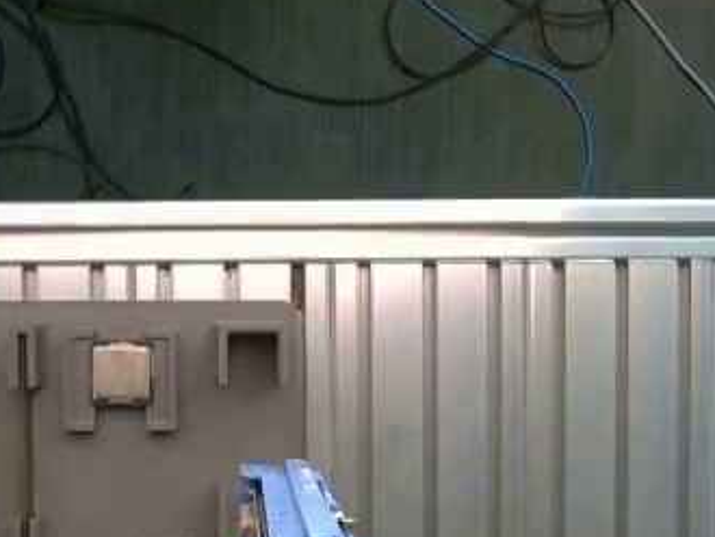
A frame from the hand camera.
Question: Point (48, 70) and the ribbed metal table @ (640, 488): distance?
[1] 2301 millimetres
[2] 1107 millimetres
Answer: 2

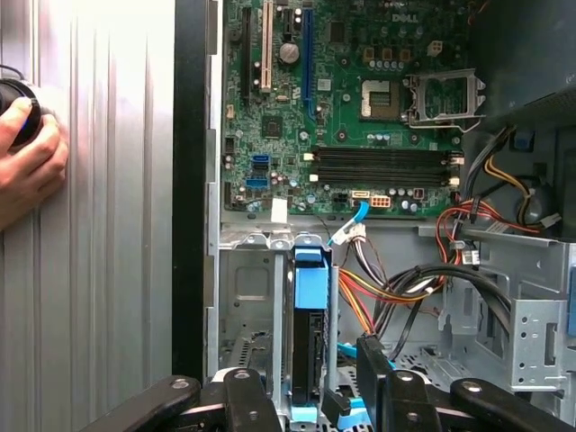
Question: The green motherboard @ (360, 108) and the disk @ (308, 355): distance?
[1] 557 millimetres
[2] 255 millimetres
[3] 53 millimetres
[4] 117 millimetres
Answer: 2

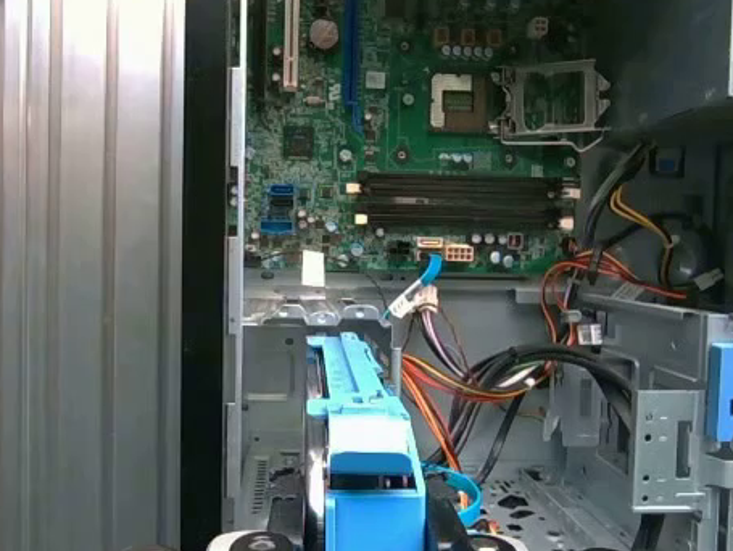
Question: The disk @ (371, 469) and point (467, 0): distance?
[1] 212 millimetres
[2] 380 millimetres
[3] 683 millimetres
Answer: 2

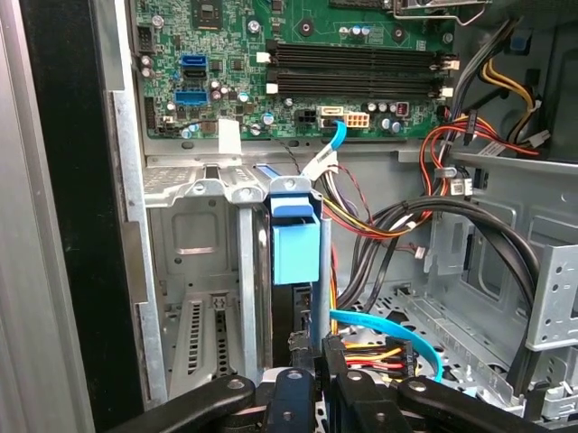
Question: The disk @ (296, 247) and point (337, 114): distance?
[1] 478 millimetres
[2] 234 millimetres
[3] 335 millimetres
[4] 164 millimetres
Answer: 4

